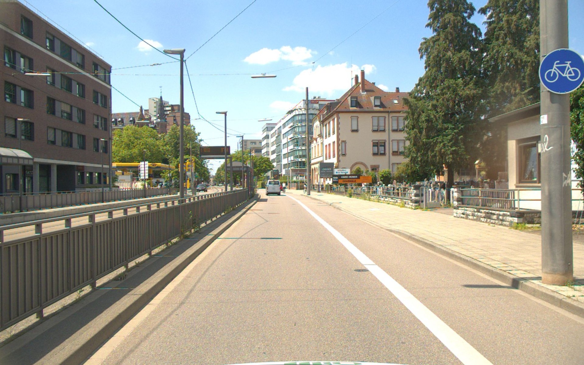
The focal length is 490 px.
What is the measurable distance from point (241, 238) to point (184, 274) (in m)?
5.50

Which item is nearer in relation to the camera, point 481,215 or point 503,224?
point 503,224

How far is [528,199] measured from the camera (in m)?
17.0

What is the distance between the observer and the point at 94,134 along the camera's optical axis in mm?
62097

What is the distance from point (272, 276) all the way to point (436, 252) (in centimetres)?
474

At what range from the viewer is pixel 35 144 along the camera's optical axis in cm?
4686

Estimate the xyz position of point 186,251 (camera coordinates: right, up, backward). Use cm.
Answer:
(-223, -138, -992)

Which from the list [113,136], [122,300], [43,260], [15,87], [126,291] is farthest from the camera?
[113,136]

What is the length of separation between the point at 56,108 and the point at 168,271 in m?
50.8

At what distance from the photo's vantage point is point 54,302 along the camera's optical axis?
539cm

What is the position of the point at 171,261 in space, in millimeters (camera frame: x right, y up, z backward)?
(-2191, -1362, -8551)

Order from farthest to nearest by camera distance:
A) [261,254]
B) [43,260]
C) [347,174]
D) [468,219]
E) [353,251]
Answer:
[347,174], [468,219], [353,251], [261,254], [43,260]

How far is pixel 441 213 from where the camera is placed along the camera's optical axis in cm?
2200

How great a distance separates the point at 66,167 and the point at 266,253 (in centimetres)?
4988

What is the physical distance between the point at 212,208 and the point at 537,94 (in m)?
24.7

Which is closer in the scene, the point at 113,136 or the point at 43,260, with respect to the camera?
the point at 43,260

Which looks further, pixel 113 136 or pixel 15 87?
pixel 113 136

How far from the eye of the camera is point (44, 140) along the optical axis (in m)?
48.8

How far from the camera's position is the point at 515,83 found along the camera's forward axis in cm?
3228

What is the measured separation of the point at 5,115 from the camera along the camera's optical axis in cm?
4195

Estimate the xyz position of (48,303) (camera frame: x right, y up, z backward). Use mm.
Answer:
(-2650, -1257, -5239)

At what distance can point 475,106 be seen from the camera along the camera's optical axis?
32.1 metres

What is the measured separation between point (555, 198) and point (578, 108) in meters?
3.29
